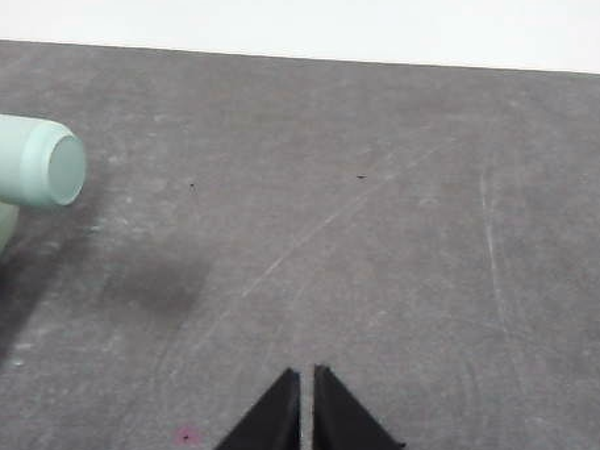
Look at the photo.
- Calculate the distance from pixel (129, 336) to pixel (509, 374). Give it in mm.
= 187
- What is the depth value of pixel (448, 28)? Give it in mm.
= 674
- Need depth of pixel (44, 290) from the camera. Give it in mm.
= 318
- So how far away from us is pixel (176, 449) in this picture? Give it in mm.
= 239
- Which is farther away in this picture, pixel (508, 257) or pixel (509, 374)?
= pixel (508, 257)
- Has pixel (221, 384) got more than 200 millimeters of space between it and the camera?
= yep
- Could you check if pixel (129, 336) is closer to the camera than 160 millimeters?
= nope
